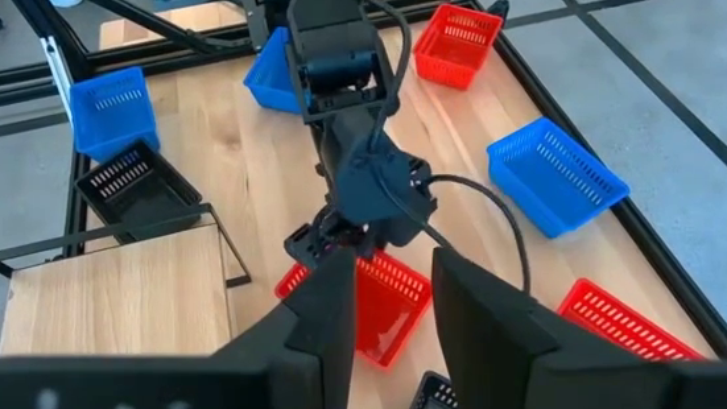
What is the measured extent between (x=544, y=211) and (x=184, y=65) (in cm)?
64.9

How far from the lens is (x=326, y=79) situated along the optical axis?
13.65 inches

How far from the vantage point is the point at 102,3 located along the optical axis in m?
0.654

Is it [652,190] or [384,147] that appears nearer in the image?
[384,147]

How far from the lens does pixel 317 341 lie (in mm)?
64

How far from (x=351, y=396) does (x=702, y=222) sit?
66.20 inches

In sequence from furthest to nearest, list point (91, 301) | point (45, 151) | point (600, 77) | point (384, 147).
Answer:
1. point (600, 77)
2. point (45, 151)
3. point (91, 301)
4. point (384, 147)

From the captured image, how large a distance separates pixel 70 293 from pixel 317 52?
313 millimetres

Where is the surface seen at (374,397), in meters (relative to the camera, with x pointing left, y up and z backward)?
(-0.011, -0.215, -0.479)

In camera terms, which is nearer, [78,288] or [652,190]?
[78,288]

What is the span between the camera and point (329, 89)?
356 mm

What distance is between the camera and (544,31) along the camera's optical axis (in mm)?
2194

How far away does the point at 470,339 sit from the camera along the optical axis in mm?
80

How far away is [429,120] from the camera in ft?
2.298

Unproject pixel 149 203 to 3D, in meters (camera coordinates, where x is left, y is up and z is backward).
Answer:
(0.309, 0.001, -0.601)

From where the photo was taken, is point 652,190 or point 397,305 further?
point 652,190

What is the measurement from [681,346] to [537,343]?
0.516 metres

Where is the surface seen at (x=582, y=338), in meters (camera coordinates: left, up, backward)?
(-0.033, -0.020, -0.065)

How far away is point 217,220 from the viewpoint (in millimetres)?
413

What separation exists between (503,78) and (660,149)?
140.2 cm

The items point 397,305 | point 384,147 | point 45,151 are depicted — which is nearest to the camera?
point 384,147

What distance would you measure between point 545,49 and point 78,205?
2140mm

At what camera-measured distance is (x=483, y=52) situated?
748 mm
